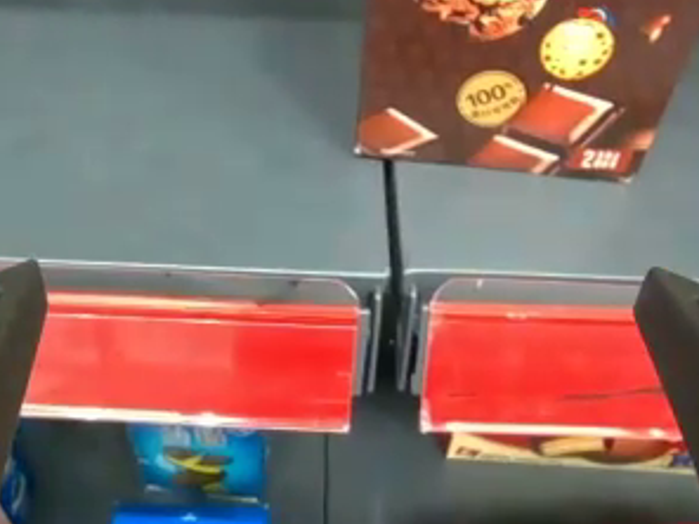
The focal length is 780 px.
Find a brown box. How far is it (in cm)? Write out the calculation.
Position in the image: (544, 20)
Edge pixels: (365, 26), (698, 35)
Size in pixels = sqrt((698 - 365)**2 + (35 - 26)**2) = 333 px
Actual size ~ 8.7 cm
Distance = focal length * actual size / size in pixels = 780 * 8.7 / 333 = 20.4 cm
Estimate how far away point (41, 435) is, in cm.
64.0
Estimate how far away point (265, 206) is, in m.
0.24
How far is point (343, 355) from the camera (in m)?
0.22
